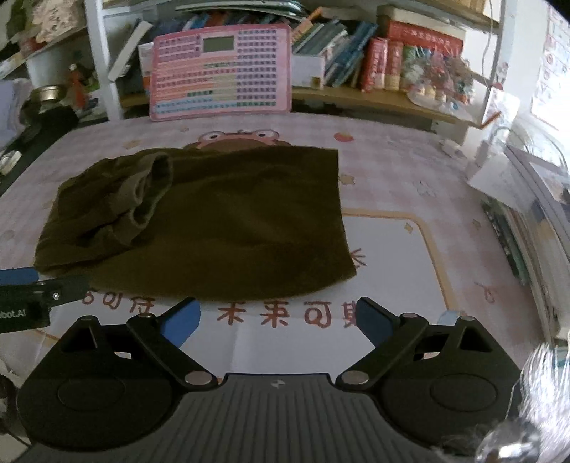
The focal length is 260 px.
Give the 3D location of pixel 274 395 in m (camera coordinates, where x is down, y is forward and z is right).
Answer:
(0.033, 0.048, 0.000)

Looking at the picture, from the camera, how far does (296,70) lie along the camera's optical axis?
1.643ft

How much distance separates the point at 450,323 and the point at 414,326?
176mm

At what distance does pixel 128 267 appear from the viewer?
9.18 inches

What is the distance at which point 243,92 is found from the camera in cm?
49.3

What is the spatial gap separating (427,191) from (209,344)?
34.7 centimetres

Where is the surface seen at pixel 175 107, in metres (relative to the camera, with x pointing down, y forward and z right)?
(-0.283, 0.500, -0.218)

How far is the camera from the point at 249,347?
19.7 cm

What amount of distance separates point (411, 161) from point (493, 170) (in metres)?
0.15

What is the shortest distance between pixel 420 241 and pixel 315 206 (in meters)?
0.13

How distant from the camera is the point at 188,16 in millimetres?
441

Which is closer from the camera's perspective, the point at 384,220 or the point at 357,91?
the point at 384,220

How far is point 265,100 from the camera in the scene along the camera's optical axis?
1.641ft

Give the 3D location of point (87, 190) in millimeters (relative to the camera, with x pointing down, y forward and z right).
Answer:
(-54, 248, -217)

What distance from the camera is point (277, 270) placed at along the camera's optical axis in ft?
0.76

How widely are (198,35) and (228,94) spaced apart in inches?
6.69

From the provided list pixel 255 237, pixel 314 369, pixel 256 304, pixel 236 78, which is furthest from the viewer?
pixel 236 78

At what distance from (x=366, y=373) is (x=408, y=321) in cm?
4.3

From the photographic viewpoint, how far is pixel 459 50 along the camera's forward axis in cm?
40.8

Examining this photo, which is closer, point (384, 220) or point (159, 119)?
point (384, 220)

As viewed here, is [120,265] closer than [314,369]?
No

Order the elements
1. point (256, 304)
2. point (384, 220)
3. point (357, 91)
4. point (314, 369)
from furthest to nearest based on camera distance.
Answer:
point (357, 91) > point (384, 220) > point (256, 304) > point (314, 369)

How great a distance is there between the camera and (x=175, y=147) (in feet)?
1.38
